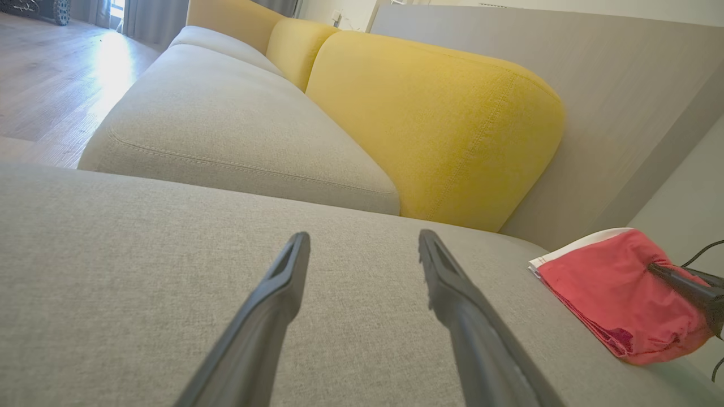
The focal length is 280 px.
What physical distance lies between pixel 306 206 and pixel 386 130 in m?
0.532

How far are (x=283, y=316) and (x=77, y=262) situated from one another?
0.510 ft

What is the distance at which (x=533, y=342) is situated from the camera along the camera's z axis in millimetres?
244

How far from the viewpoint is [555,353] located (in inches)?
9.58

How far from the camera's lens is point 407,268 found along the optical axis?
0.886 feet

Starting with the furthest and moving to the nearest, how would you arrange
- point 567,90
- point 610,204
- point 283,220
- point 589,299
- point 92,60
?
1. point 92,60
2. point 567,90
3. point 610,204
4. point 589,299
5. point 283,220

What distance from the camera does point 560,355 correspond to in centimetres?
24.4

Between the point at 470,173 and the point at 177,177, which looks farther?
the point at 470,173

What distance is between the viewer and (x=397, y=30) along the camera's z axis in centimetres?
137.1

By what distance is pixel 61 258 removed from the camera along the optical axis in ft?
0.476

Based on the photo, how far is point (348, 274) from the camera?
0.227 m

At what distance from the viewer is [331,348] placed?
6.36 inches

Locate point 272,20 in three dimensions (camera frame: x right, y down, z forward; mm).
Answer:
(-720, -1598, 2194)

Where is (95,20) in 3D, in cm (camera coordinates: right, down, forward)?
(-240.5, -178.2, 232.2)

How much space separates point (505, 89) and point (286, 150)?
0.443 metres

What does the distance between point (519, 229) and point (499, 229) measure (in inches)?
2.07

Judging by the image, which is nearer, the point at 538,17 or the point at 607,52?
the point at 607,52
